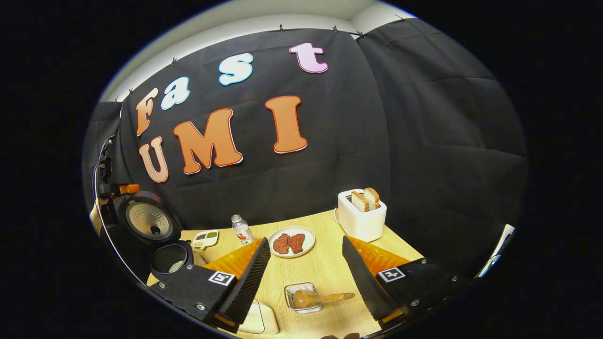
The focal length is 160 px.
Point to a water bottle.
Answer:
(241, 230)

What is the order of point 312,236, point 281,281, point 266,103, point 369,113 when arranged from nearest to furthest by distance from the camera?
point 281,281, point 312,236, point 266,103, point 369,113

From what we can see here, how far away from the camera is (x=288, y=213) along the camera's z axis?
2.701 feet

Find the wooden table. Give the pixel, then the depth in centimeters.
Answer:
(320, 263), 42.6 centimeters

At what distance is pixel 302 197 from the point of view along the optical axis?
805 mm

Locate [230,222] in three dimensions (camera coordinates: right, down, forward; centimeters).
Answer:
(-43.5, 34.0, 77.8)

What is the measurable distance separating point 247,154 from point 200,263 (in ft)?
1.97

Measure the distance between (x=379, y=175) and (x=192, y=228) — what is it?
128.9 centimetres

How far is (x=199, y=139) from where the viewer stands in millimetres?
607

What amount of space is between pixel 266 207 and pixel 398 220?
0.82m

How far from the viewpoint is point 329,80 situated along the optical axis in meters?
0.65

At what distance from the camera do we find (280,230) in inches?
25.28

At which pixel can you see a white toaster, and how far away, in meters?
(361, 214), 0.433 meters

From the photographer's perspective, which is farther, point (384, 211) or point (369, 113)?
point (369, 113)

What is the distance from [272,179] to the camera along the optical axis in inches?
29.66

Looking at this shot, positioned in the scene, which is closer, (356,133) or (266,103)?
(266,103)

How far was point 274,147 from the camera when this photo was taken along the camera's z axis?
71.2 cm

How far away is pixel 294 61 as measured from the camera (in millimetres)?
589

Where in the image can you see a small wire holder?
[295,287]

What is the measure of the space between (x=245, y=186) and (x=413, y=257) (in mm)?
826

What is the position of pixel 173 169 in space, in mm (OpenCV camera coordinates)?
(-734, -19, 617)

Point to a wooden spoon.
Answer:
[325,297]
